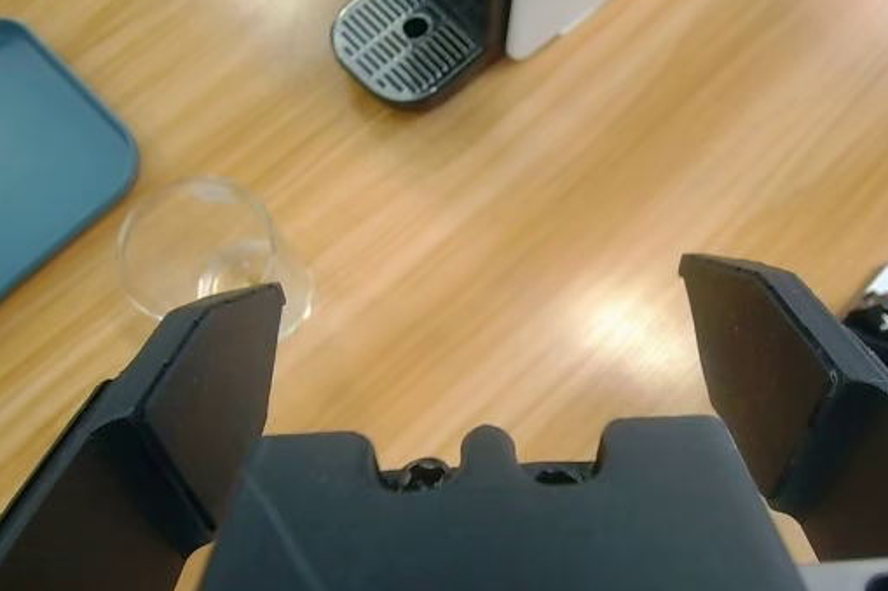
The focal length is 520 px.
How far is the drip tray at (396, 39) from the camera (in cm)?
33.4
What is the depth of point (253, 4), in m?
0.352
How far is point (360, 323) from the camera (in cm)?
31.6
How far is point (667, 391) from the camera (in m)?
0.320
